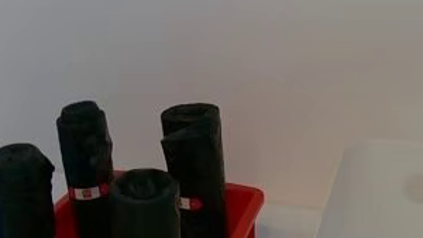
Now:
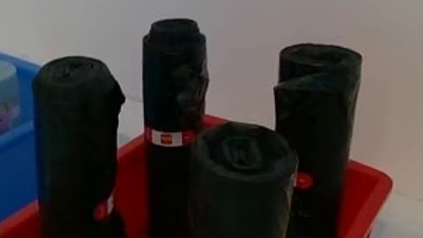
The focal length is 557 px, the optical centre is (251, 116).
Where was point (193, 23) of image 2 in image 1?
[93, 103]
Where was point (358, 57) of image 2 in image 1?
[216, 108]
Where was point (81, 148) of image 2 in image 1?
[28, 208]
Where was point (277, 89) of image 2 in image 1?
[162, 141]
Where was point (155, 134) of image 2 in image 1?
[77, 191]
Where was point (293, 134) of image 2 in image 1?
[180, 171]
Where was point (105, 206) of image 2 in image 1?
out of view
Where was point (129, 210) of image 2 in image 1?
out of view
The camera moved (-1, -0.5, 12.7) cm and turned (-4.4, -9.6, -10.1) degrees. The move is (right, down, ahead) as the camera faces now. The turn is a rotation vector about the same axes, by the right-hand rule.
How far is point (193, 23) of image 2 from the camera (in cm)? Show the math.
Match in image 1: (93, 103)
Lens distortion: small
With the camera's turn undone = (93, 103) rotated by (4.4, 9.6, 10.1) degrees = (197, 42)
Disparity in y = 42 − 23 = 19 px
Pixels from centre = 42 − 116 = -74 px
Depth = (focal length × move down − pixels from centre × move ahead) ÷ disparity = (557 × (-0.5) − (-74) × 12.7) ÷ 19 = (-278.5 − (-939.8)) ÷ 19 = 661.3 ÷ 19 = 34.8 cm
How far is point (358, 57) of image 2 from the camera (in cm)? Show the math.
Match in image 1: (216, 108)
Lens distortion: small
With the camera's turn undone = (216, 108) rotated by (4.4, 9.6, 10.1) degrees = (315, 67)
Disparity in x = 315 − 358 = -43 px
Pixels from centre = 315 − 251 = 64 px
Depth = (focal length × move right − pixels from centre × move ahead) ÷ disparity = (557 × (-1) − 64 × 12.7) ÷ (-43) = (-557 − 812.8) ÷ (-43) = -1369.8 ÷ (-43) = 31.9 cm
